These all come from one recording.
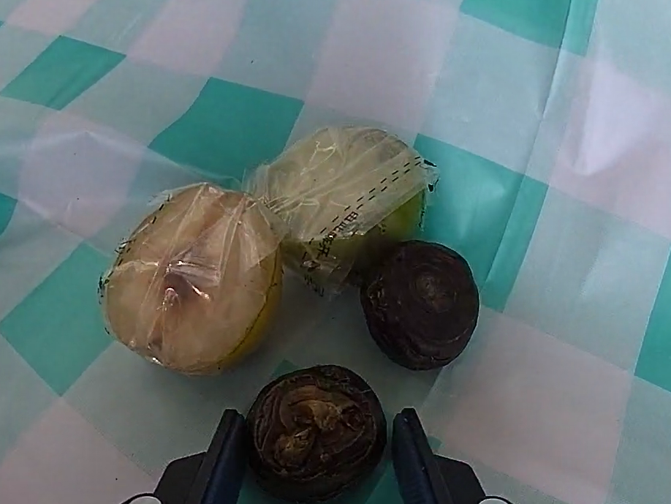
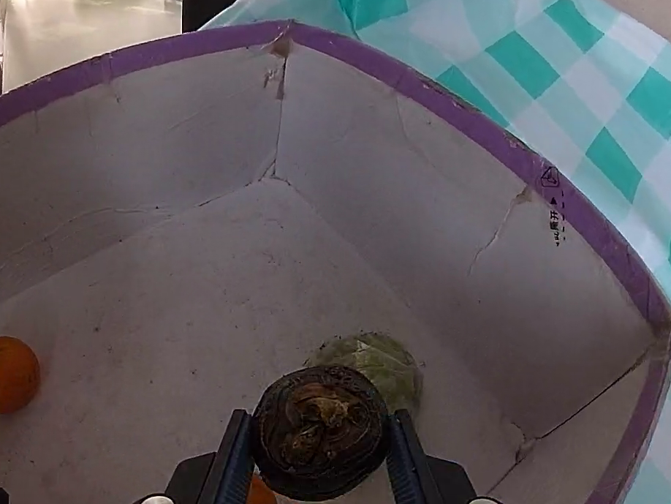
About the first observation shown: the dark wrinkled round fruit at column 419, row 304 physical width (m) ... 0.04
